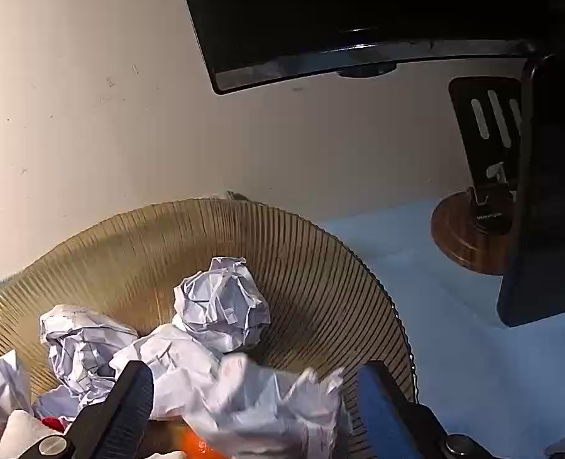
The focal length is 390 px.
estimated depth of the point at (411, 207) ... 32.0 cm
range the point at (381, 210) to the point at (254, 343) ... 17.2 cm
depth at the point at (35, 138) ... 24.6 cm
distance from camera to the point at (254, 343) ... 20.8 cm
the point at (36, 382) camera range ... 21.5 cm
the point at (246, 74) to the point at (15, 395) dist ... 20.0 cm
the point at (381, 210) observed depth ... 32.4 cm
